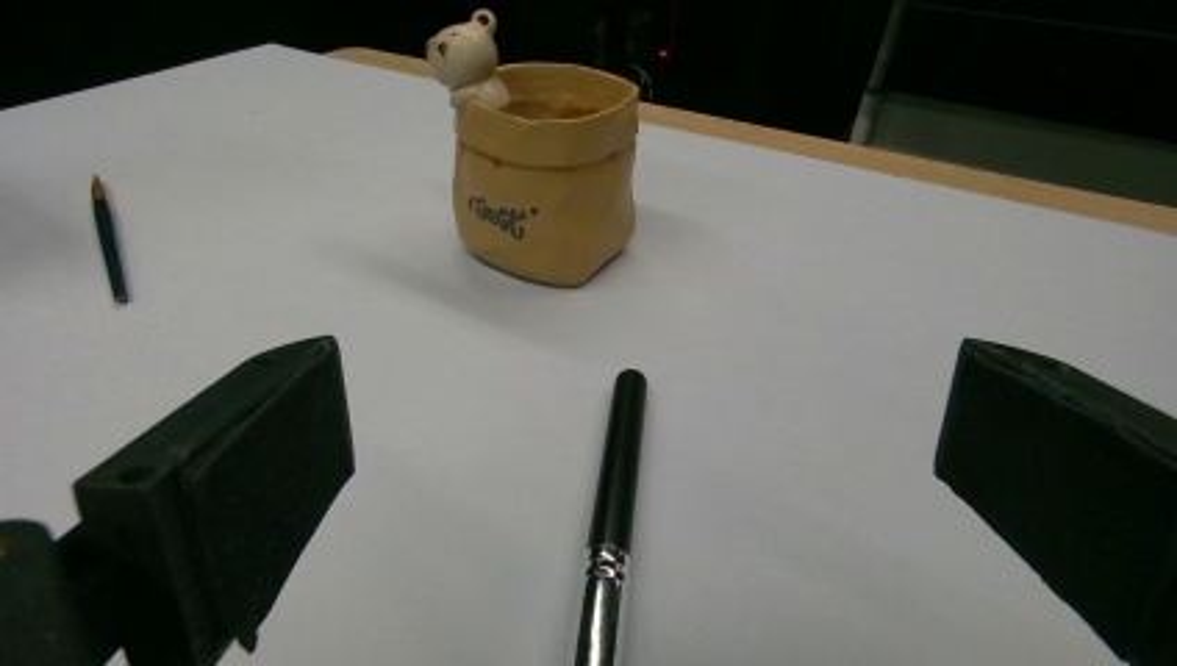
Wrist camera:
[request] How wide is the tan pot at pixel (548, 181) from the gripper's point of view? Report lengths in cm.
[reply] It's about 7.5cm across.
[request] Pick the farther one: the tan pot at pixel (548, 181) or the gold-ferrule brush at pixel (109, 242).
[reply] The gold-ferrule brush lies farther out.
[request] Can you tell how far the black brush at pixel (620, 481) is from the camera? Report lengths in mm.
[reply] 175mm from the camera.
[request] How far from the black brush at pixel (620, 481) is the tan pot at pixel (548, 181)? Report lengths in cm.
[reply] Around 12.3cm, point to point.
